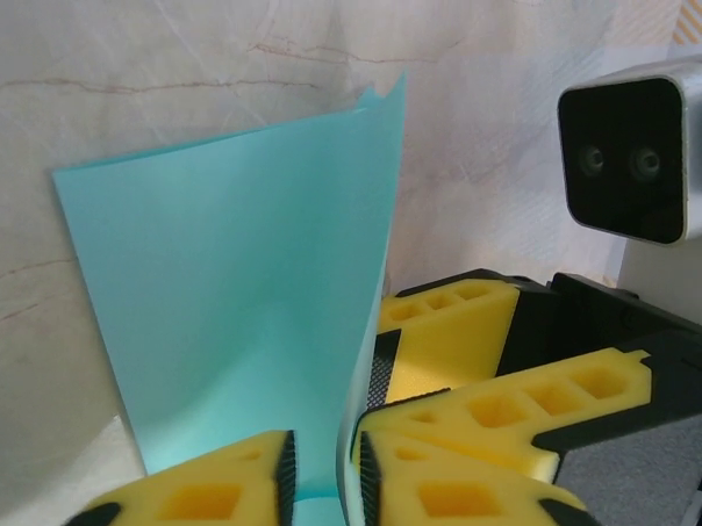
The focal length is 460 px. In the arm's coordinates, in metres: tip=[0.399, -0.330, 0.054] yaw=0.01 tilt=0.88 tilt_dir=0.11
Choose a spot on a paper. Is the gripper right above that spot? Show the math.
Paper: pixel (236, 292)
Going straight down, the gripper lands at: (229, 396)
Gap right in the picture ≈ 0.005 m
Gap up in the picture ≈ 0.026 m
Picture right, in the arm's axes = (cos(yaw), sin(yaw)) = (cos(0.01), sin(0.01)) = (1.000, 0.010)
Picture up, in the arm's axes = (-sin(yaw), cos(yaw)) = (-0.010, 1.000)
Move = gap right × picture right + gap up × picture up = 0.005 × (1.000, 0.010) + 0.026 × (-0.010, 1.000) = (0.005, 0.026) m
Target = tip + move = (0.399, -0.330) + (0.005, 0.026) = (0.404, -0.304) m
Distance to move = √(0.005² + 0.026²) = 0.026 m
Lined up (within 0.02 m)? 0.026 ≥ 0.02, so no
